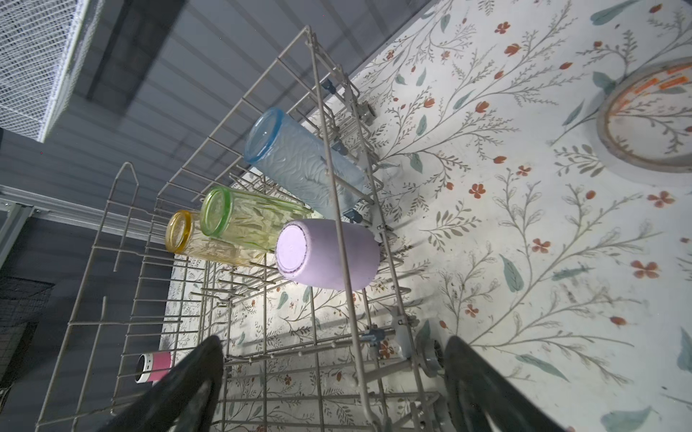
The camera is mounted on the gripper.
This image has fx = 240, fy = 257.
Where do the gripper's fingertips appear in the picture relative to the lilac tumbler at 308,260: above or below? below
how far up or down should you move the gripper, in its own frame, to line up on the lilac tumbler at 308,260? down 1.9 in
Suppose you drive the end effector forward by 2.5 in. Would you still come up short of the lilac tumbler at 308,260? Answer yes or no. yes
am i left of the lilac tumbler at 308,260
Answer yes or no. no
